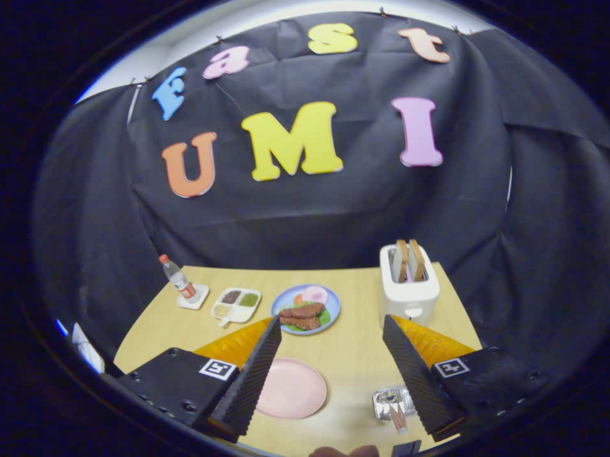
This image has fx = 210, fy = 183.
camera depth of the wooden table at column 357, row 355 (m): 0.38
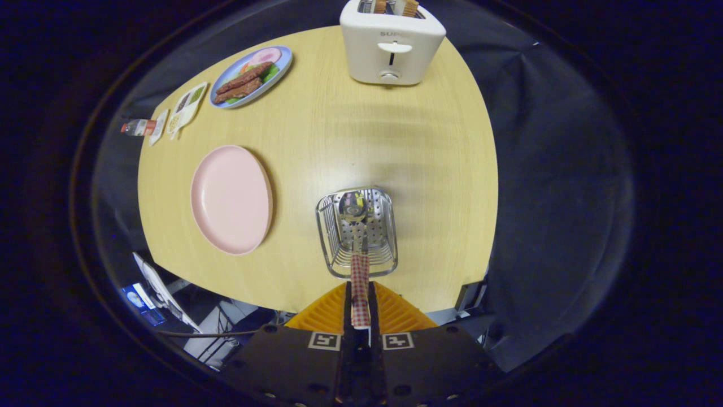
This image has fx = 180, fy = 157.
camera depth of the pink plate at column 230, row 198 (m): 0.26
